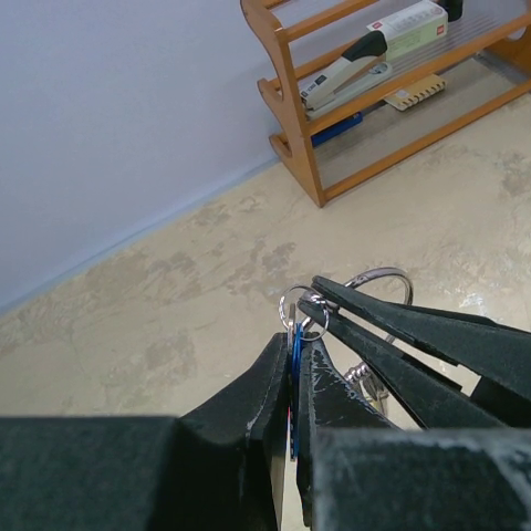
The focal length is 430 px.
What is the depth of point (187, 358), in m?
0.615
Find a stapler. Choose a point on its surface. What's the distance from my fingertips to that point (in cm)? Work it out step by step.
Where the fingertips would meet: at (298, 341), depth ≈ 14.8 cm
Stapler: at (336, 85), depth ≈ 59.3 cm
Forward = object depth − fingertip depth = 59.3 − 14.8 = 44.5 cm
Right of the fingertips ≈ 2.9 cm
Down from the fingertips ≈ -27.9 cm
Total distance = √(forward² + right² + down²) = √(44.5² + 2.9² + (-27.9)²) = 52.6 cm
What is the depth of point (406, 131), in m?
0.775
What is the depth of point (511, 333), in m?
0.117
